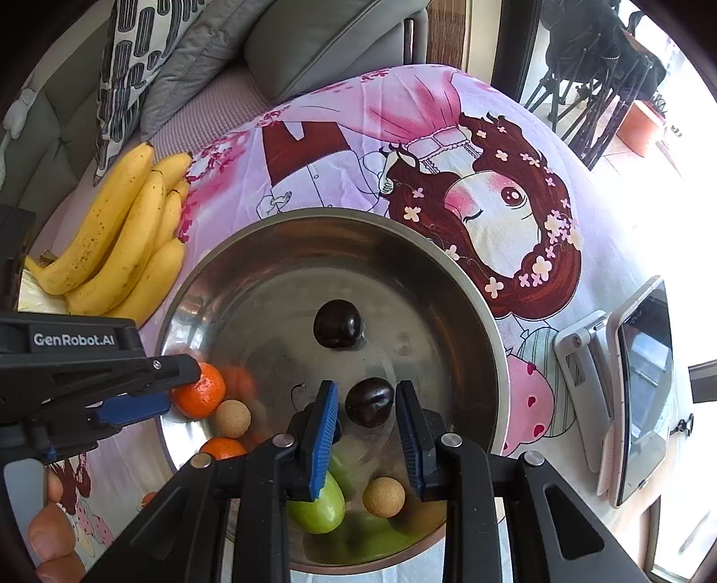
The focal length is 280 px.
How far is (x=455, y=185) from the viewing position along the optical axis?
0.19 metres

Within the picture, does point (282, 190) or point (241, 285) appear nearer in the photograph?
point (241, 285)

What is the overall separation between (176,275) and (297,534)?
240mm

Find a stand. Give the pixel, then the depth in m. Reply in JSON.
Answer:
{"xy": [585, 389], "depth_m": 0.140}

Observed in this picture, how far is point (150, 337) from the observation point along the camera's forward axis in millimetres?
202

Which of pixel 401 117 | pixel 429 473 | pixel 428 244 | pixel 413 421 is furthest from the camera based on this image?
pixel 401 117

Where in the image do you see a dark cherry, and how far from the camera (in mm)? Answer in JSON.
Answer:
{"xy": [369, 401], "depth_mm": 143}

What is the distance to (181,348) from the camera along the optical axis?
0.17 m

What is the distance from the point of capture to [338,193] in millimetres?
206

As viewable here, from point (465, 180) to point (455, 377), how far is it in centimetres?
15.1

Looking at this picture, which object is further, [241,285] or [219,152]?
[219,152]

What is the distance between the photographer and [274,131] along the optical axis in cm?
24.7

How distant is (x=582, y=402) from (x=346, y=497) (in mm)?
174

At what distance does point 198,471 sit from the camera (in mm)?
61

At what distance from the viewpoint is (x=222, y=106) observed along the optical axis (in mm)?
288

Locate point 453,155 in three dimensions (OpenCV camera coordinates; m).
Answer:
(0.077, -0.138, 0.198)

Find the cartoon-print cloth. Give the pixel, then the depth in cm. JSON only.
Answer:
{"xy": [448, 134], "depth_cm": 20.6}

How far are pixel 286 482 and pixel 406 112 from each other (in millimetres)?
308

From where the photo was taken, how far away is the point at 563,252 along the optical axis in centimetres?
16.5

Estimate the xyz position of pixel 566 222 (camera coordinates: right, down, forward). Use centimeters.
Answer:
(16.3, -7.5, 16.8)
